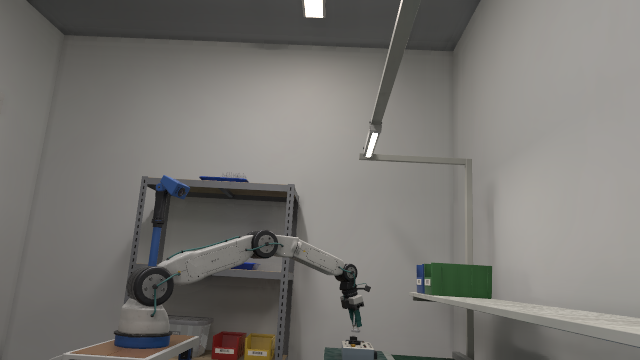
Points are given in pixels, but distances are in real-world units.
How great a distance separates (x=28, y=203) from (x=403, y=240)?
2500 millimetres

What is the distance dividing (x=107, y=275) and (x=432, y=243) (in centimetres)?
211.9

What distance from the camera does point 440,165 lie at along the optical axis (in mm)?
3055

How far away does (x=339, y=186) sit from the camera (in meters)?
3.042

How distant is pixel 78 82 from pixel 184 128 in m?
0.859

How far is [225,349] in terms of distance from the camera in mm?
2537

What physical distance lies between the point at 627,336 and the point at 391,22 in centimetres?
263.6

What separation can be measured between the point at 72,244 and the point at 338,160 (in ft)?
6.058

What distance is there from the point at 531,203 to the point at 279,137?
1.769 metres

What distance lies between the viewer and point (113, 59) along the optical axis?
10.753ft

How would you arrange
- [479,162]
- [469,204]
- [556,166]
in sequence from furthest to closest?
[479,162] → [469,204] → [556,166]

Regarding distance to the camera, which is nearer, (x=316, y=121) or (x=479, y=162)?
(x=479, y=162)

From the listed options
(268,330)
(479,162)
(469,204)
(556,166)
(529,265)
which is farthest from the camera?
(268,330)

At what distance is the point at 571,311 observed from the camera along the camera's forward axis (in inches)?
41.46

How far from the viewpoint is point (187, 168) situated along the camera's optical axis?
309.3 centimetres

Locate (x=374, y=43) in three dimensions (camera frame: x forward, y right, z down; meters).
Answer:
(3.184, 0.381, -0.955)

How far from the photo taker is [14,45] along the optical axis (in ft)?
9.283

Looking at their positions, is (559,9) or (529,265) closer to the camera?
(559,9)

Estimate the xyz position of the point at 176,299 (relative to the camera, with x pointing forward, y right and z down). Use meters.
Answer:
(2.912, -0.918, 0.765)

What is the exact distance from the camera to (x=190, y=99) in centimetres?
319.8

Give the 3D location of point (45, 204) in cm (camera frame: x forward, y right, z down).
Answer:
(306.4, -184.9, 16.5)

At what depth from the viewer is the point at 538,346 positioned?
1.683 m
